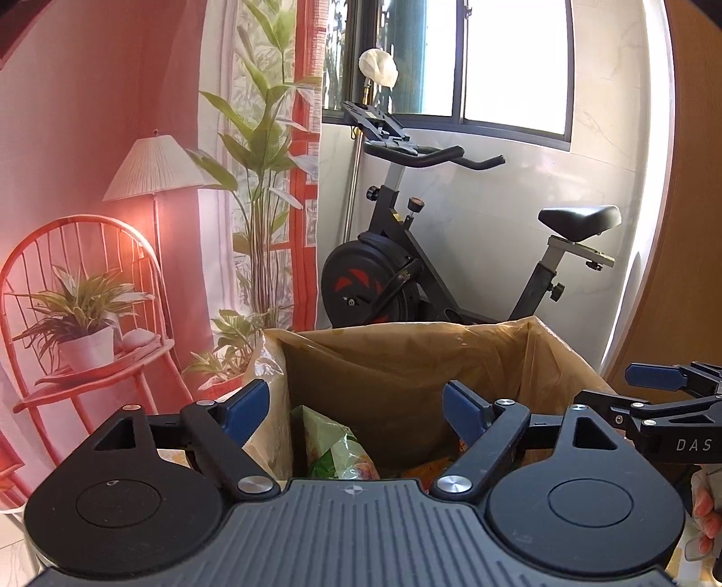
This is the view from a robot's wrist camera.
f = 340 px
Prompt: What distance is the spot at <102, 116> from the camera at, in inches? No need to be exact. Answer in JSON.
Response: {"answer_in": 17}

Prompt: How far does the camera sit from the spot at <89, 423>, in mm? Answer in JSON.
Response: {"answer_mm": 582}

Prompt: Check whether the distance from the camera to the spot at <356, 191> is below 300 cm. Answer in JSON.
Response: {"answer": true}

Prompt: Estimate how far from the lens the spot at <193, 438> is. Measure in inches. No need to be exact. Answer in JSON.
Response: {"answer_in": 3}

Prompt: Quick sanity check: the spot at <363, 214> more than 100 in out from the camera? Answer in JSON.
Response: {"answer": false}

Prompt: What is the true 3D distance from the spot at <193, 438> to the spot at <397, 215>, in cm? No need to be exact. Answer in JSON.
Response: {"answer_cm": 110}

